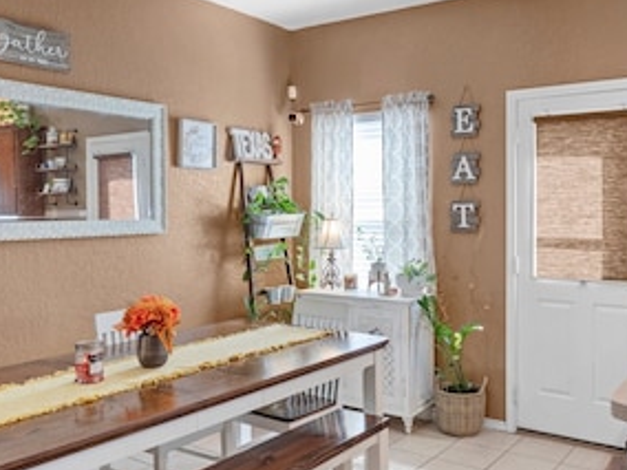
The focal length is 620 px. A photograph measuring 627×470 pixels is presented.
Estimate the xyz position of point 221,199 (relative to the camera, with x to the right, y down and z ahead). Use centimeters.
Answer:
(-60, -24, 425)

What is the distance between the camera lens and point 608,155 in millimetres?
3395

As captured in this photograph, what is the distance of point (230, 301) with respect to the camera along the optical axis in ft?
14.2

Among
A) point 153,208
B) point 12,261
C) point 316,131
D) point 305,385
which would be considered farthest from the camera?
point 316,131

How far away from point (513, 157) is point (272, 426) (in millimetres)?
2179

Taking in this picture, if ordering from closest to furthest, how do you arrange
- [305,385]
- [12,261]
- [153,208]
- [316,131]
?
[305,385]
[12,261]
[153,208]
[316,131]

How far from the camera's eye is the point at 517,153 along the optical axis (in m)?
3.70

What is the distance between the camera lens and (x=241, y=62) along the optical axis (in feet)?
14.4

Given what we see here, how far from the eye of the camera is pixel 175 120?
13.0ft

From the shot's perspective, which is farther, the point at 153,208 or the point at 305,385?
the point at 153,208

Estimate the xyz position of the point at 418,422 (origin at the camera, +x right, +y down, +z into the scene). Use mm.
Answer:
(700, 1218, 4034)

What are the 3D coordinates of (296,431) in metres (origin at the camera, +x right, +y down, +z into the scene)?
(-0.06, 0.84, 2.73)

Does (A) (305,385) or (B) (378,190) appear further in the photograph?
(B) (378,190)

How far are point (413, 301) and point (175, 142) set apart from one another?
5.89ft

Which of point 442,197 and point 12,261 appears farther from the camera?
point 442,197

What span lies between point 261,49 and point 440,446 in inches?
117

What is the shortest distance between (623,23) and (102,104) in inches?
116

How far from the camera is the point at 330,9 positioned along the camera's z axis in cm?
427

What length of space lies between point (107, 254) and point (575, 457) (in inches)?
112

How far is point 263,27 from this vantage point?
454 cm

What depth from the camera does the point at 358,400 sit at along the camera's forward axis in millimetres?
4195

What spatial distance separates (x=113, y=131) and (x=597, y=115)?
9.09 ft

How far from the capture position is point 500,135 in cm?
378
